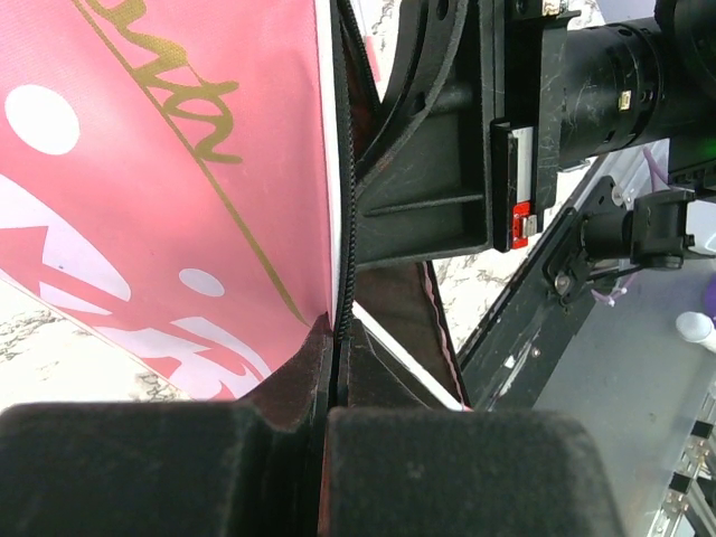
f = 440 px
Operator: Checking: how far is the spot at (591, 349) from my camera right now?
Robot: About 60.7 centimetres.
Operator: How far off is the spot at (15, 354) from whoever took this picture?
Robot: About 27.8 centimetres.
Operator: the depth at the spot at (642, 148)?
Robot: About 67.9 centimetres.
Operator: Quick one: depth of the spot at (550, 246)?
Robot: About 56.1 centimetres.
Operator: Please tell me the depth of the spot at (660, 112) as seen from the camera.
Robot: About 18.4 centimetres.
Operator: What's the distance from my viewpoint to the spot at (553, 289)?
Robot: About 56.0 centimetres.
